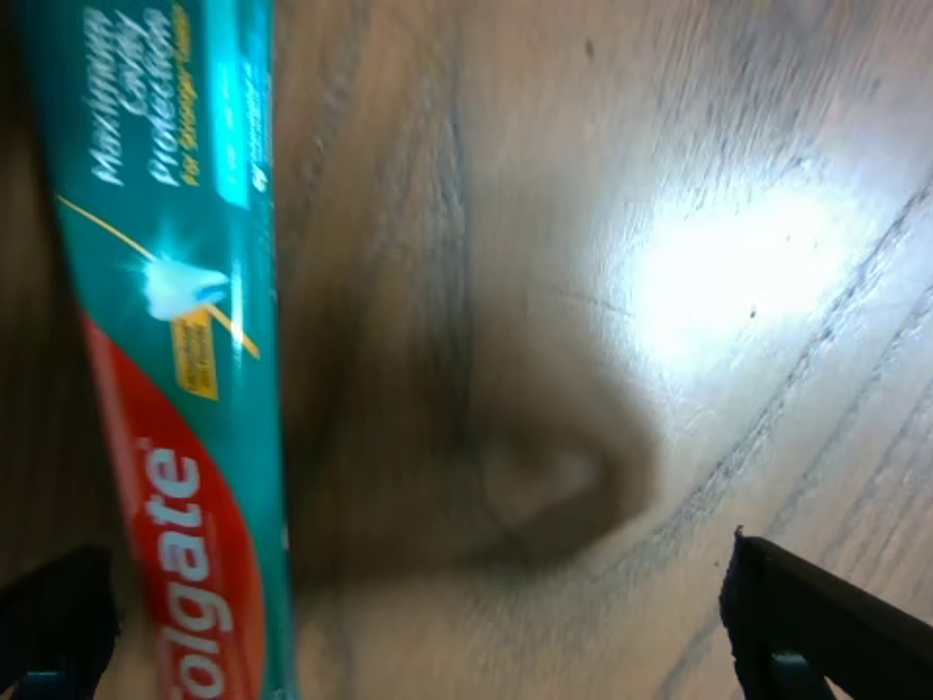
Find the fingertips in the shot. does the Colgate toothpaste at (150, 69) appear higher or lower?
In the shot, the Colgate toothpaste at (150, 69) appears higher than the fingertips.
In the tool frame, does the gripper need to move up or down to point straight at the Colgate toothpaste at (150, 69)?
Move the gripper up.
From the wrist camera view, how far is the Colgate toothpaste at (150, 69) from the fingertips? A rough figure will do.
The gap is 8 cm.
